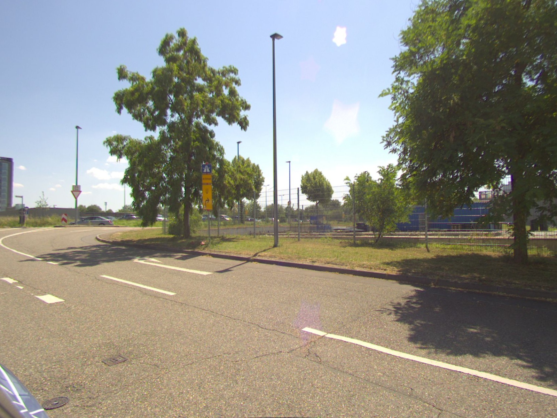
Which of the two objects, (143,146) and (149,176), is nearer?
(149,176)

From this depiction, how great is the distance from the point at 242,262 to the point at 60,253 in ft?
26.7

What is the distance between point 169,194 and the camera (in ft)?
48.3

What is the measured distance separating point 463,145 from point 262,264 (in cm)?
566

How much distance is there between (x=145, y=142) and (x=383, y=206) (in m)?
11.5

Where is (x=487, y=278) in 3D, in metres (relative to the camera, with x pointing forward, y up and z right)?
(7.09, -1.40, 4.31)

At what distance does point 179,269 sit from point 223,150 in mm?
10211

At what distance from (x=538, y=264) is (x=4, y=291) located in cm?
1172

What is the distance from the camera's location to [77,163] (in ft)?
96.9

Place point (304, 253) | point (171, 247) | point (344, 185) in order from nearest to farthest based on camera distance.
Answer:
1. point (304, 253)
2. point (344, 185)
3. point (171, 247)

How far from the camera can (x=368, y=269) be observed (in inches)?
326

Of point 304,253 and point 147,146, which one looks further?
point 147,146

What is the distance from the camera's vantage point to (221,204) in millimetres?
17134

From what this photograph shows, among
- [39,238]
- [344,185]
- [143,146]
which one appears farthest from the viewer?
[39,238]

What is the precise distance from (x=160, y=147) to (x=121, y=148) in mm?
2060

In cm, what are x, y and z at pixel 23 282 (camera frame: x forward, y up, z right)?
(804, -163, -582)

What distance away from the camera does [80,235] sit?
2387 cm

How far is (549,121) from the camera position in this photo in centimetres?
698

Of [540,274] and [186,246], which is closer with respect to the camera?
[540,274]

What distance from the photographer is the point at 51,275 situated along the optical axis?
8.93m

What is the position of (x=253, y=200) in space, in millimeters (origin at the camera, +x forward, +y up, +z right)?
(15700, 371, -1142)

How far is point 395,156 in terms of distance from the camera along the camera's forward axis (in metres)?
9.90

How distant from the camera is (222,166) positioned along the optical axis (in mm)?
14904
